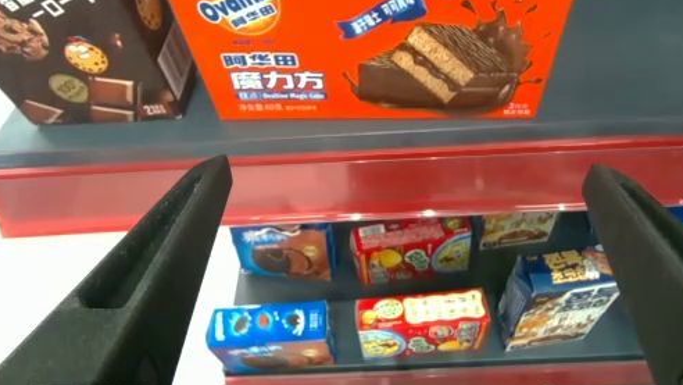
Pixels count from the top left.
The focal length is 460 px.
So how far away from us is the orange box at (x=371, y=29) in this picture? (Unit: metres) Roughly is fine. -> I'd say 0.19 metres.
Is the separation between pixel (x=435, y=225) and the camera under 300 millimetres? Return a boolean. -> false
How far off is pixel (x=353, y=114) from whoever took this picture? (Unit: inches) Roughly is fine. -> 9 inches from the camera.
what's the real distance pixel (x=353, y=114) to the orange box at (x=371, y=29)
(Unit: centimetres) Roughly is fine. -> Approximately 5 centimetres.
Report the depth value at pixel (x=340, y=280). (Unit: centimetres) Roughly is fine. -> Pixel (x=340, y=280) sits about 59 centimetres away.
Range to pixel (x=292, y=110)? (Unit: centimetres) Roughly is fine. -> Its depth is about 23 centimetres.
